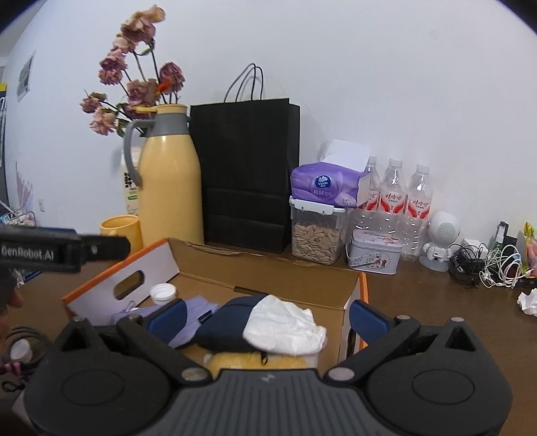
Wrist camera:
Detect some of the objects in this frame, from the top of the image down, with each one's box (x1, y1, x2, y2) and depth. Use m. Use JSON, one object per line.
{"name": "dried pink flower", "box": [100, 47, 127, 71], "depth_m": 0.348}
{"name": "dried pink flower", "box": [159, 62, 185, 94], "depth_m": 0.405}
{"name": "dried pink flower", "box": [98, 69, 123, 85], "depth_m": 0.435}
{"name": "dried pink flower", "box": [127, 79, 158, 107], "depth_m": 0.410}
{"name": "dried pink flower", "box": [80, 97, 101, 113], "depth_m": 0.486}
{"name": "black paper bag", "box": [189, 98, 300, 253], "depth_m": 0.496}
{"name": "yellow thermos jug", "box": [124, 104, 204, 246], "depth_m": 0.423}
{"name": "dried pink flower", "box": [89, 107, 117, 135], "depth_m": 0.448}
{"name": "clear plastic bottle", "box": [351, 156, 380, 230], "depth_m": 0.524}
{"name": "clear plastic bottle", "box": [376, 159, 407, 234], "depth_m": 0.487}
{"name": "white round lid", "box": [389, 159, 403, 168], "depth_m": 0.477}
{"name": "purple tissue pack", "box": [290, 162, 370, 208], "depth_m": 0.437}
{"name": "clear plastic bottle", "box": [398, 164, 433, 261], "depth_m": 0.497}
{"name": "clear plastic food container", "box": [289, 197, 350, 265], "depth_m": 0.478}
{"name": "yellow mug", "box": [100, 215, 143, 254], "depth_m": 0.454}
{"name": "open cardboard box", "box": [62, 238, 368, 374], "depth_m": 0.403}
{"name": "white round lid", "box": [150, 283, 177, 302], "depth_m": 0.352}

